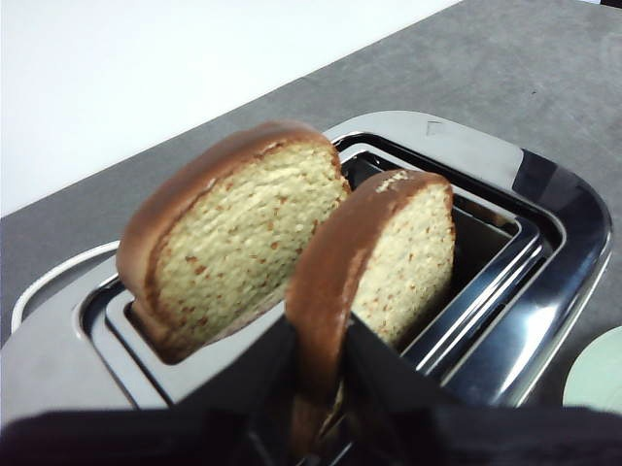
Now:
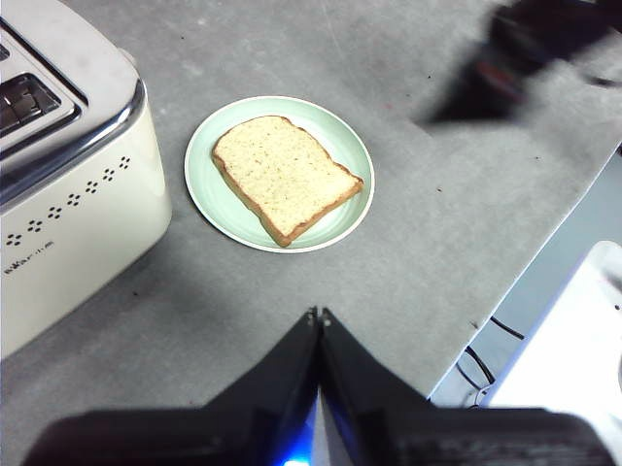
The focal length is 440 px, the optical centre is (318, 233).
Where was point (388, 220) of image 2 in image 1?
out of view
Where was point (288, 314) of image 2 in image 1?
out of view
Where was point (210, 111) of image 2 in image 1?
hidden
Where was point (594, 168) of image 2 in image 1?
out of view
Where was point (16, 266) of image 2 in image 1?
out of view
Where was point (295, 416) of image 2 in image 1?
on the gripper
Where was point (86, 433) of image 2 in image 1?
on the gripper
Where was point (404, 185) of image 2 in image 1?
out of view
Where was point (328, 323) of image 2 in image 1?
on the gripper
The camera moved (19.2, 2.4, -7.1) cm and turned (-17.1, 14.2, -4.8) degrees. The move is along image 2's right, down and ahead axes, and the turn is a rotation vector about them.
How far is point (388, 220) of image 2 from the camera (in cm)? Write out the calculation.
In image 1: out of view, so can't triangulate
Depth: about 48.6 cm
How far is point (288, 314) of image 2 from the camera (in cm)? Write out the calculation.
In image 1: out of view, so can't triangulate
Depth: about 41.7 cm
